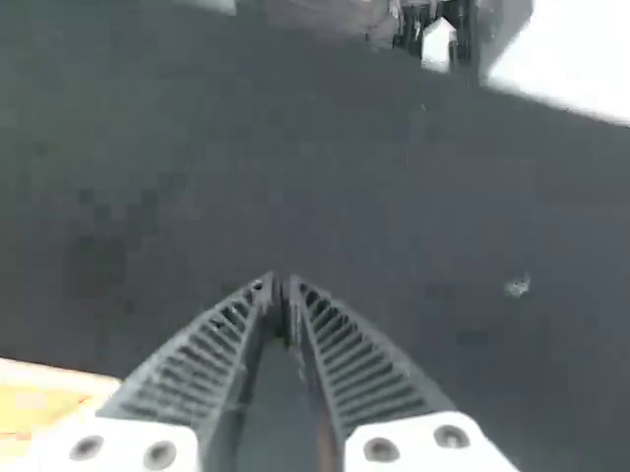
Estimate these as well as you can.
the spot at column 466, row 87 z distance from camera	41.3 cm
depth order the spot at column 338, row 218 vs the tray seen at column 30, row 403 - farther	the spot at column 338, row 218
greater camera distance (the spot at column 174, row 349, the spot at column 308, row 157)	the spot at column 308, row 157
